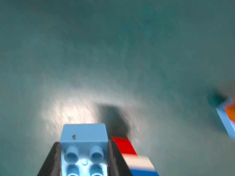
In terms of distance to the camera, between the small light-blue lego brick at (84,160) and the surface at (143,127) the larger belongs to the surface at (143,127).
The surface at (206,56) lies at roughly 26.5 cm from the camera.
When the surface at (75,150) and the surface at (183,171) are compared by distance to the camera, the closer is the surface at (75,150).
The surface at (170,119) lies at roughly 28.1 cm from the camera.
The real-world distance between the small light-blue lego brick at (84,160) and the surface at (170,119) is approximately 22.0 cm.
In the real scene, the surface at (7,96) and the surface at (206,56) are separated by 32.5 cm, point to point.
